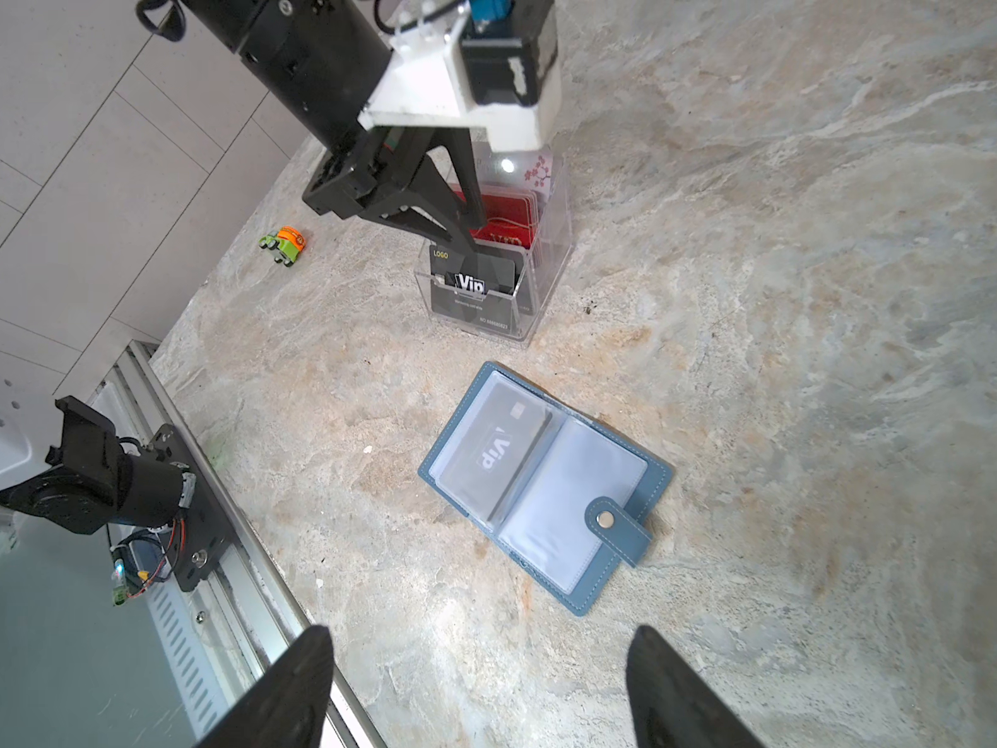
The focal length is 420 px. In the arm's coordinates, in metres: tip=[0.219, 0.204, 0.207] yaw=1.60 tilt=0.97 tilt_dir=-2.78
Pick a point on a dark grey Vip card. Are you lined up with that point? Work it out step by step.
Dark grey Vip card: pixel (481, 469)
Spot straight below the gripper: (603, 628)
Error right in the image ≈ -0.074 m
Error up in the image ≈ 0.098 m
Image right, in the arm's axes = (cos(yaw), sin(yaw)) = (cos(1.60), sin(1.60)) = (-0.029, 1.000)
Image up, in the arm's axes = (-sin(yaw), cos(yaw)) = (-1.000, -0.029)
Move = error right · image right + error up · image up = -0.074 · (-0.029, 1.000) + 0.098 · (-1.000, -0.029) = (-0.096, -0.077) m
Goal = tip + move = (0.219, 0.204) + (-0.096, -0.077) = (0.123, 0.127) m
Distance to move = √((-0.096)² + (-0.077)²) = 0.123 m
Lined up (within 0.02 m)? 0.123 ≥ 0.02, so no
